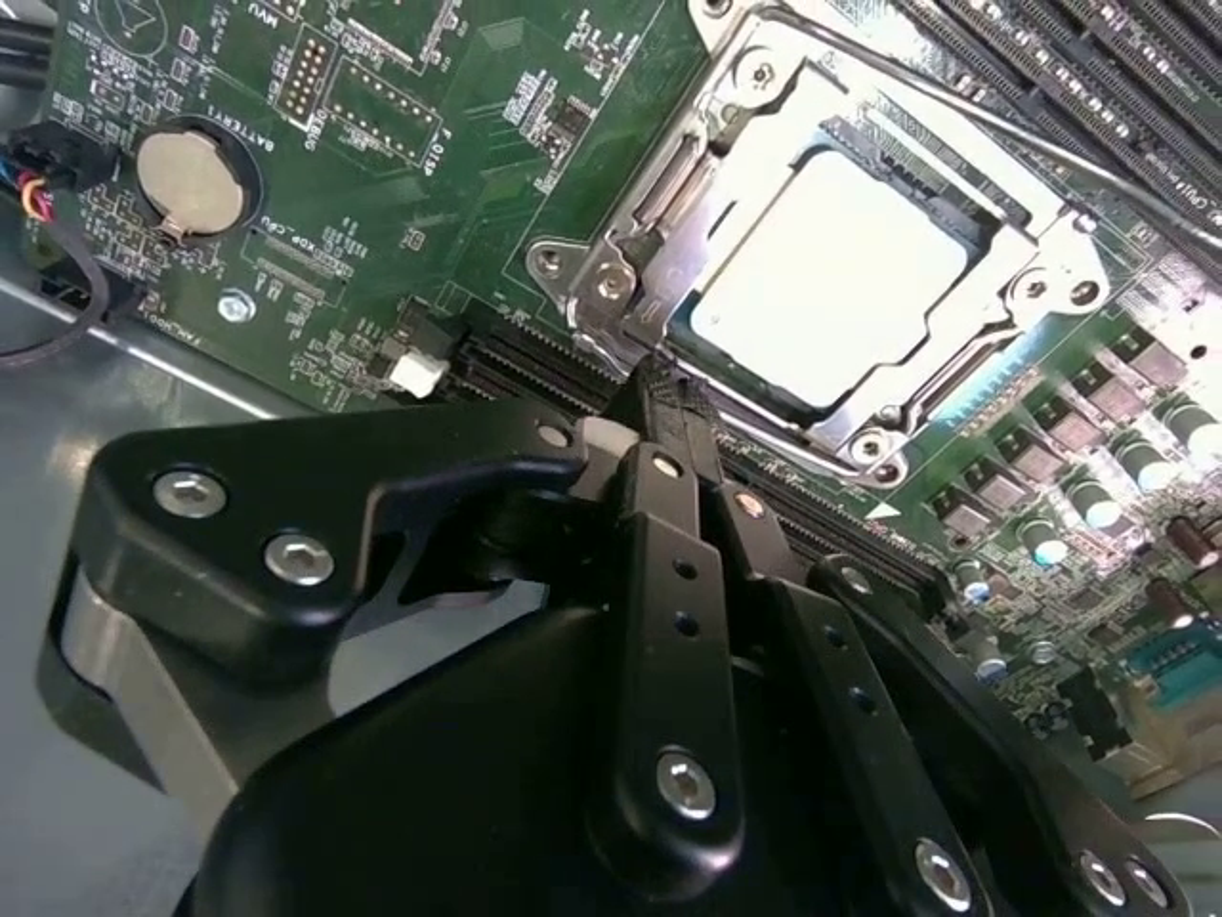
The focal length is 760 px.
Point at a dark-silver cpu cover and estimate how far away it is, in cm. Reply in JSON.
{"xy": [991, 211], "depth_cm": 14.1}
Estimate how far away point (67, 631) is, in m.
0.07
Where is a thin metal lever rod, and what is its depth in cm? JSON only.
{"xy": [1091, 167], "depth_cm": 13.8}
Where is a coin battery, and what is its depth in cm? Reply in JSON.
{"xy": [189, 182], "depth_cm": 14.3}
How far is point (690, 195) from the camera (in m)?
0.14
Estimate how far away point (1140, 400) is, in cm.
16.5
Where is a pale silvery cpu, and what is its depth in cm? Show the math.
Pixel: (842, 277)
Opposite edges: (764, 378), (904, 199)
Size in the image = sqrt((904 - 764)**2 + (378 - 199)**2) = 227 px
Real size ~ 4.3 cm
Depth = focal length * real size / size in the image = 760 * 4.3 / 227 = 14.4 cm
